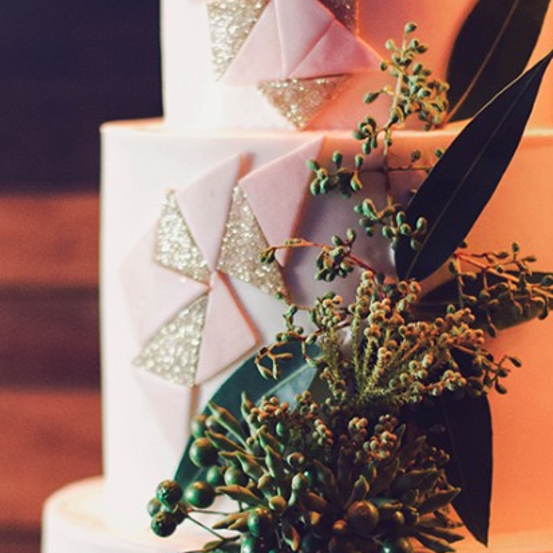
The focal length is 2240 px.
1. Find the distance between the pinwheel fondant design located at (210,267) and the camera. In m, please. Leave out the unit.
0.869
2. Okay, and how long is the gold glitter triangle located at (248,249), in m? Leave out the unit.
0.043
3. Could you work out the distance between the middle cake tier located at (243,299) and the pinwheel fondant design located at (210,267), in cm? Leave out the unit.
1.8
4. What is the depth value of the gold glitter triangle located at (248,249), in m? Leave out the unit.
0.861
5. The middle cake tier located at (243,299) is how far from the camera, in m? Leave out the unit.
0.864
